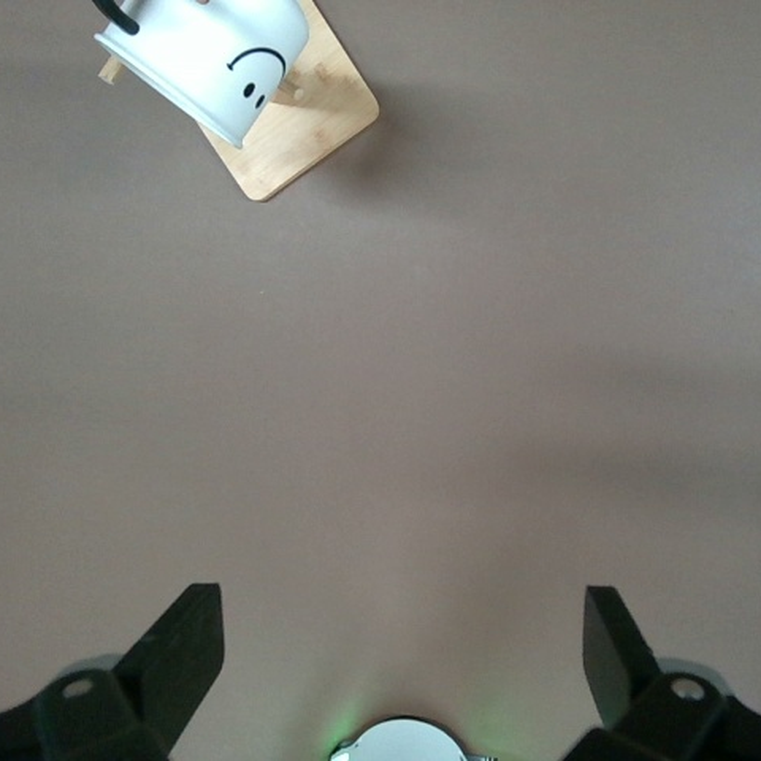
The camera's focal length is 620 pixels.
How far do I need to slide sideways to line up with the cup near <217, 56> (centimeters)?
Left: 11.4 cm.

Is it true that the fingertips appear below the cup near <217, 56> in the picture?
Yes.

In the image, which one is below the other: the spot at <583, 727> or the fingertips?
The spot at <583, 727>.

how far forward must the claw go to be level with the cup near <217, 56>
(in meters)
0.192 m.

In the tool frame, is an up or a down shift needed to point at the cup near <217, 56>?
Up.

